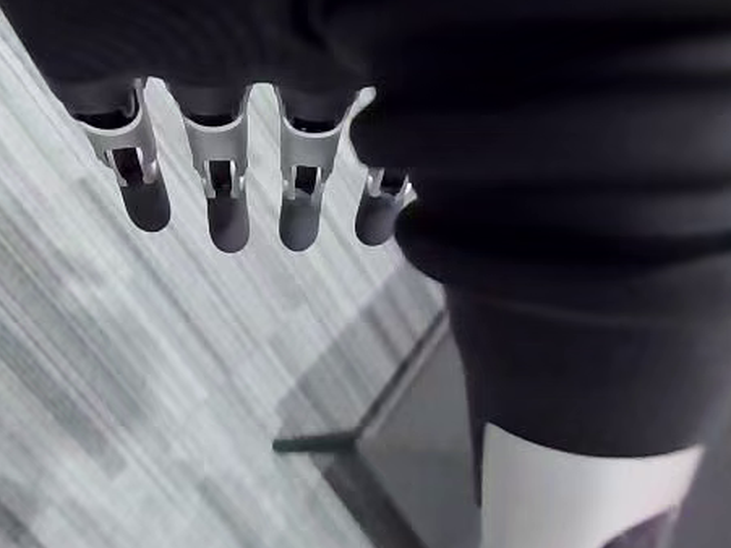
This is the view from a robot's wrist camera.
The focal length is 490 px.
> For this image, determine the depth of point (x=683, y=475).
around 7.0 centimeters
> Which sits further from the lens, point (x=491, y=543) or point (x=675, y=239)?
point (x=491, y=543)
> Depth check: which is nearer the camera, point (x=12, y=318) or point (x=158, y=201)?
point (x=158, y=201)
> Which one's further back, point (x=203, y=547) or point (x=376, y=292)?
point (x=376, y=292)
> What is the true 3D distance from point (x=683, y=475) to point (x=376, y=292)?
around 86.2 centimeters
